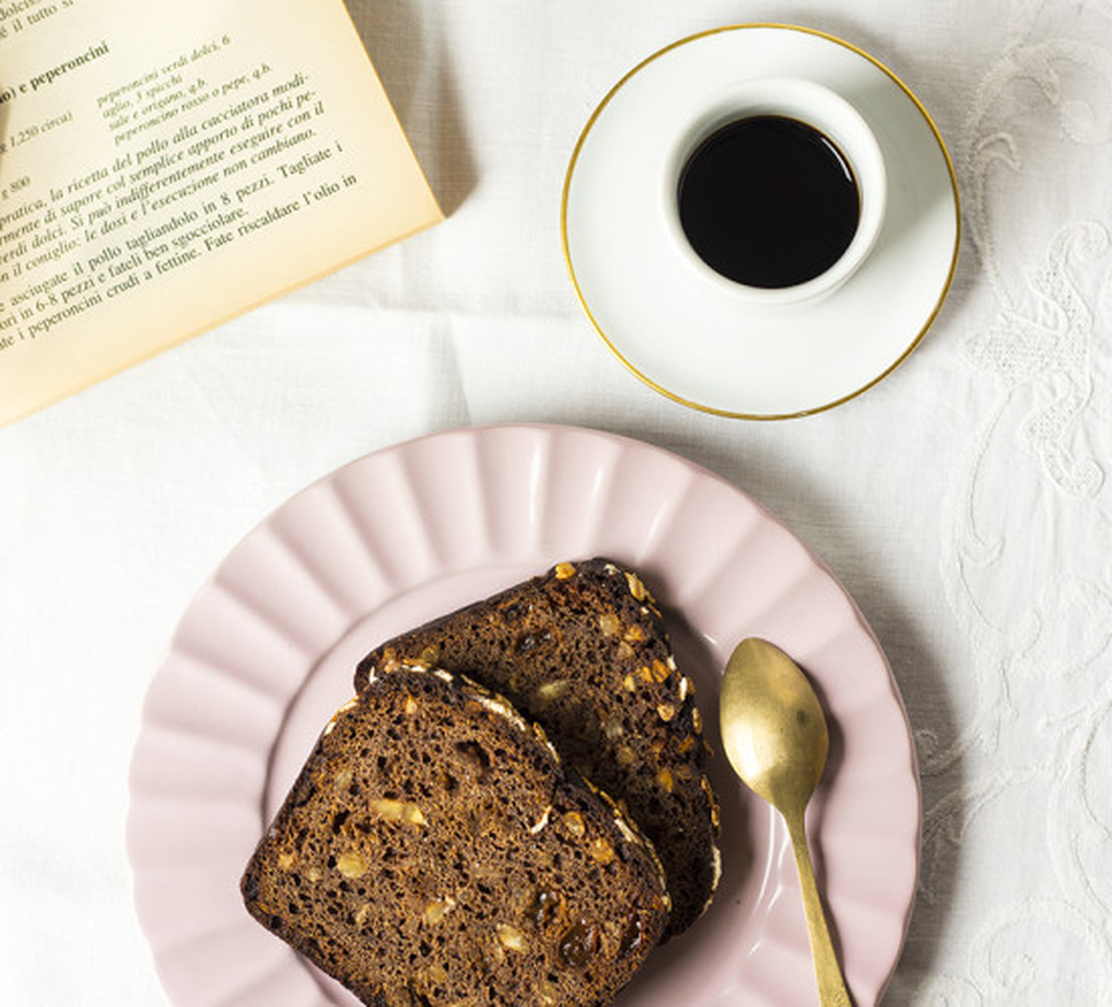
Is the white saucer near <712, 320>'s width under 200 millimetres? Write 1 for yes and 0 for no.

1

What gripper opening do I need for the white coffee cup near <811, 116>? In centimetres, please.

6.5 centimetres

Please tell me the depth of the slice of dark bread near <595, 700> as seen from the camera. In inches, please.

20.4 inches

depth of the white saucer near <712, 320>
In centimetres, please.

52.9 centimetres

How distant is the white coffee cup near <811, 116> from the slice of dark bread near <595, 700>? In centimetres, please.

18.3 centimetres

